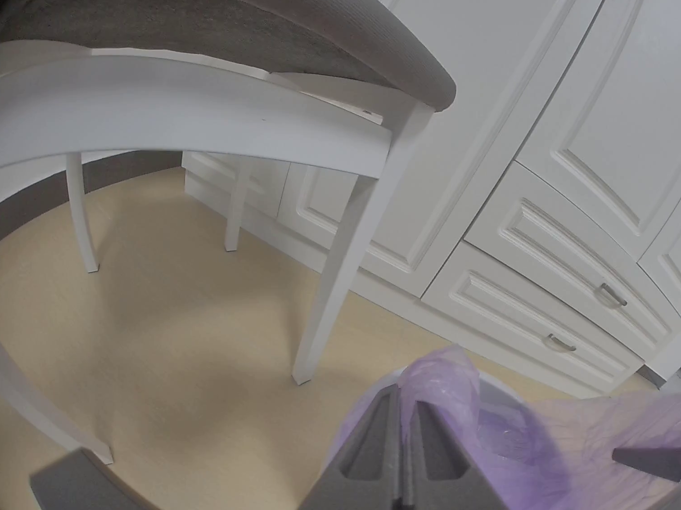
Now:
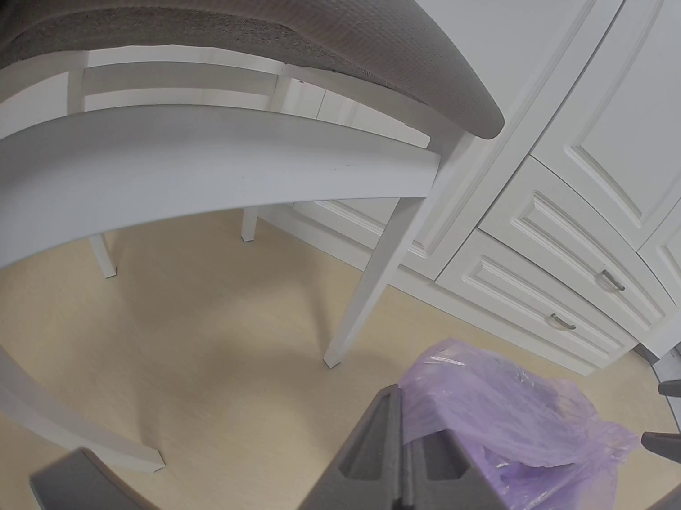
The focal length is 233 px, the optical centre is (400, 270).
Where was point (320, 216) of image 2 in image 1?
[303, 229]
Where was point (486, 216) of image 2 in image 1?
[472, 227]
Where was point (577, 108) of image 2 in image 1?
[561, 110]
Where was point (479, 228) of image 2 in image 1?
[465, 239]
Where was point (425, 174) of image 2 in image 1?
[376, 150]
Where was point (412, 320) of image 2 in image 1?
[396, 340]
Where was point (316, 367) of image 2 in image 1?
[283, 382]
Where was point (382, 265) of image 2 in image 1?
[340, 259]
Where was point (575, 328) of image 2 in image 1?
[575, 349]
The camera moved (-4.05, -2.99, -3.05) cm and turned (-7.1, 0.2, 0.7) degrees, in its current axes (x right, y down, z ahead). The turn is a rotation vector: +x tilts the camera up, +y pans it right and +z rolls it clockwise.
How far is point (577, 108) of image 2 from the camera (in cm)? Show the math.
In image 1: (561, 110)
Lens distortion: too large to triangulate
Depth: about 30.7 cm
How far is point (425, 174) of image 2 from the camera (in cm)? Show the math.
In image 1: (376, 150)
Lens distortion: too large to triangulate
Depth: about 17.5 cm
